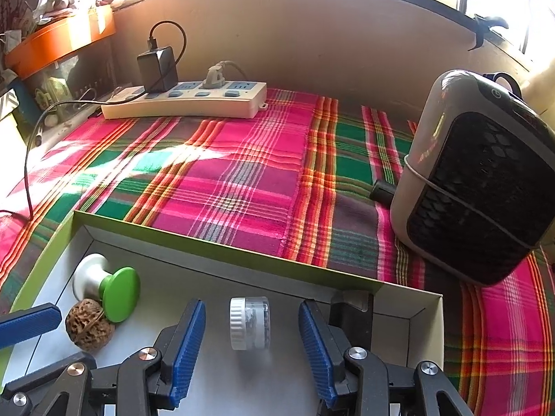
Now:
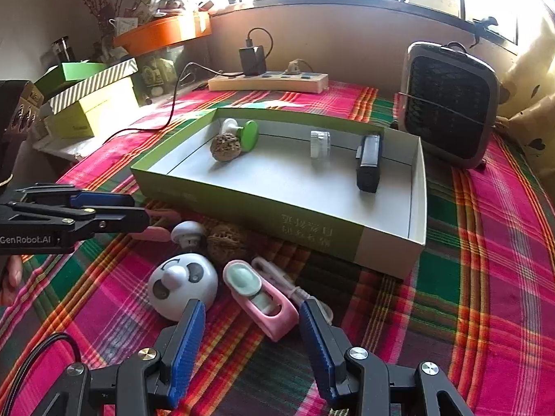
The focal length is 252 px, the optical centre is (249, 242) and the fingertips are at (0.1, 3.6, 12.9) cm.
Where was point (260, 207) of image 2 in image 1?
out of view
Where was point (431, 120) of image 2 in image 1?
[453, 222]
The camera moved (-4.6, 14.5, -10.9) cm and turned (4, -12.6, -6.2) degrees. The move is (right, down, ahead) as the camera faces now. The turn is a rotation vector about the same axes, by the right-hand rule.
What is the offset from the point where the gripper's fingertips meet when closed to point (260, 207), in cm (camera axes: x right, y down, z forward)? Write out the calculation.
In image 1: out of view, so can't triangulate
Depth by eye ≈ 15.8 cm
Right of the camera = (x - centre x) × depth / focal length = (260 - 249) × 15.8 / 252 = 0.7 cm
Down from the camera = (y - centre y) × depth / focal length = (207 - 242) × 15.8 / 252 = -2.2 cm
Offset = (right, down, depth) - fingertips = (0.7, -2.2, 15.8) - (0.1, 3.6, 12.9) = (0.6, -5.8, 2.9) cm
Between the fingers? no
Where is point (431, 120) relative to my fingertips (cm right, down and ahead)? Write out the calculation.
In image 1: (453, 222)
Lens distortion: too large to triangulate
Depth by eye ≈ 19.4 cm
Right of the camera ≈ 19.6 cm
Down from the camera ≈ -13.1 cm
Offset = (right, down, depth) - fingertips = (19.6, -13.1, 19.4) - (0.1, 3.6, 12.9) = (19.5, -16.7, 6.5) cm
Between the fingers? no
